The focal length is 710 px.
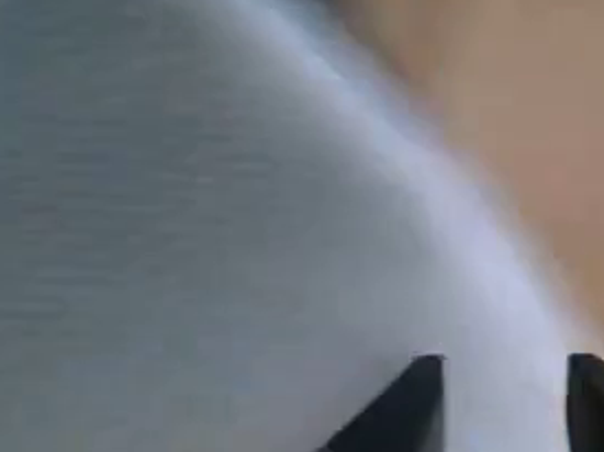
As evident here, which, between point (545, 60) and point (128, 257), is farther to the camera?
point (545, 60)

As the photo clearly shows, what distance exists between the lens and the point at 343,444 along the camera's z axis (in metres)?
0.073

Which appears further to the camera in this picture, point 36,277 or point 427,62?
point 427,62

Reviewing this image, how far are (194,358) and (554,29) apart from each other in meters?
0.144

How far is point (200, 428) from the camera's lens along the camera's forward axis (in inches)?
5.81

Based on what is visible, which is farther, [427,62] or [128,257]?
[427,62]

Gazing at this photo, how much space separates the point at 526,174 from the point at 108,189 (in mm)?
119

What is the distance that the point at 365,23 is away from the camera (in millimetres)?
208

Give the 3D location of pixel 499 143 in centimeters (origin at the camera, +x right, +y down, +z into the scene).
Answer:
(5.9, -2.5, 20.7)

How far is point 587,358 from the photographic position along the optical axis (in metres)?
0.094

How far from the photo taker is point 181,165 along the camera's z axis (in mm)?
149

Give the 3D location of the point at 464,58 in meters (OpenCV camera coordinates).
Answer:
(0.048, -0.050, 0.209)

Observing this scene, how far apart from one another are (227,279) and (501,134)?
102 mm

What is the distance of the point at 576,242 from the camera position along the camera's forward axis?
0.206 meters

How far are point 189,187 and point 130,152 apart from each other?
0.042ft

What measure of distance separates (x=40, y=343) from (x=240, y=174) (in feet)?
0.164

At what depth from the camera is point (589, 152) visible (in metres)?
0.207

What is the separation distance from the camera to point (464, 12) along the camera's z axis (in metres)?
0.209

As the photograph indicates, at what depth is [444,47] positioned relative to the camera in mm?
209

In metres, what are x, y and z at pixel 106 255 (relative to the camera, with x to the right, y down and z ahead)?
(-0.037, 0.006, 0.148)
